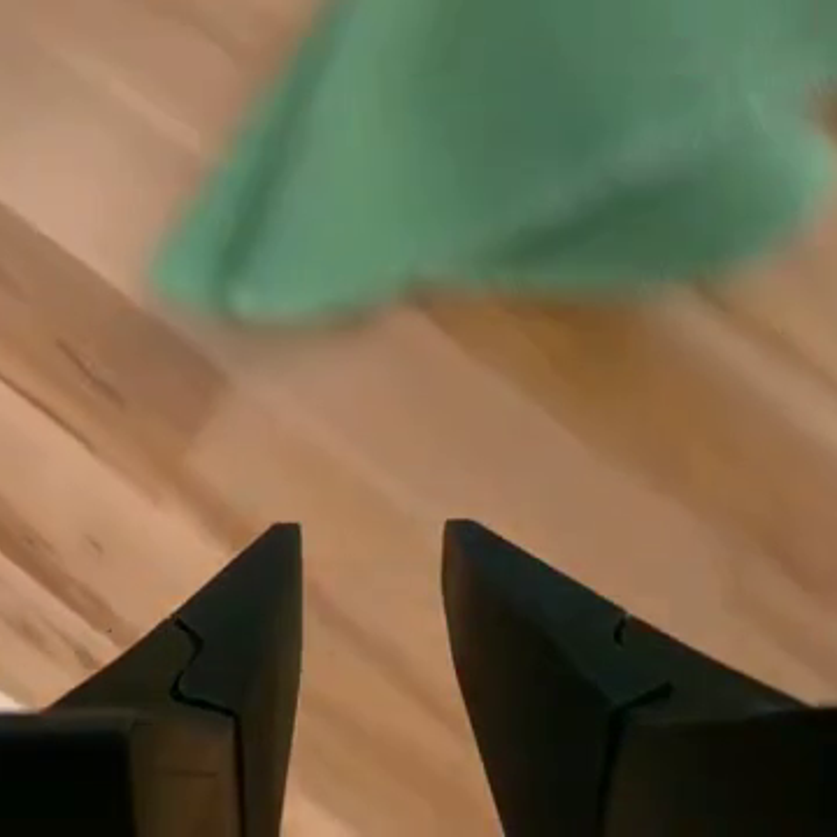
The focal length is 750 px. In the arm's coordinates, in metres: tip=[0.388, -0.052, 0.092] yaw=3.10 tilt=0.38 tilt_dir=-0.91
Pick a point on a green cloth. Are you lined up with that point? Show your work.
Green cloth: pixel (531, 140)
Spot straight below the gripper: (443, 461)
Error right in the image ≈ 0.021 m
Error up in the image ≈ 0.079 m
Image right, in the arm's axes = (cos(yaw), sin(yaw)) = (cos(3.10), sin(3.10)) = (-0.999, 0.042)
Image up, in the arm's axes = (-sin(yaw), cos(yaw)) = (-0.042, -0.999)
Move = error right · image right + error up · image up = 0.021 · (-0.999, 0.042) + 0.079 · (-0.042, -0.999) = (-0.024, -0.078) m
New position = tip + move = (0.388, -0.052) + (-0.024, -0.078) = (0.364, -0.130) m
Distance to move = √((-0.024)² + (-0.078)²) = 0.082 m
Lined up (within 0.02 m)? 0.082 ≥ 0.02, so no
